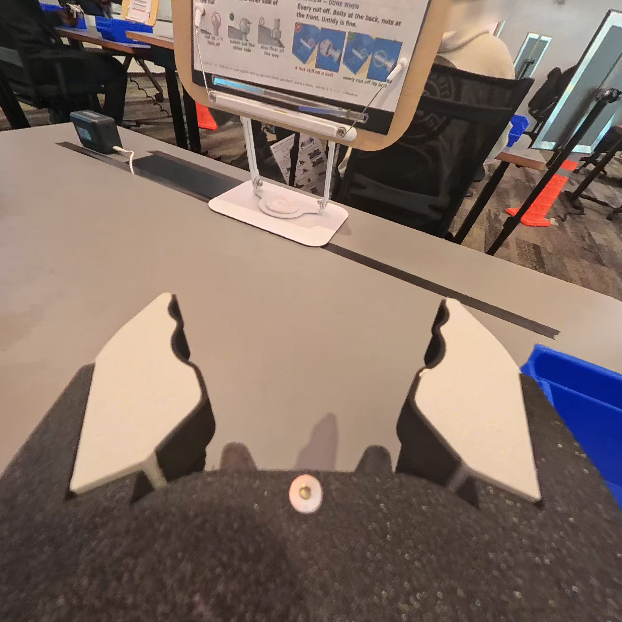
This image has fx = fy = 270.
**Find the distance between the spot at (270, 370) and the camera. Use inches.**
10.6 in

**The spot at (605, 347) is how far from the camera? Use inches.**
14.5 in

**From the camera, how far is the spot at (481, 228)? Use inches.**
92.9 in

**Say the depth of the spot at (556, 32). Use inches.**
164.6 in

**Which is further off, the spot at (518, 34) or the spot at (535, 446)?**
The spot at (518, 34)

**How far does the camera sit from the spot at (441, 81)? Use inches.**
31.5 in

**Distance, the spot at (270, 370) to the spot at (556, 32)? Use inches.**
278.0 in

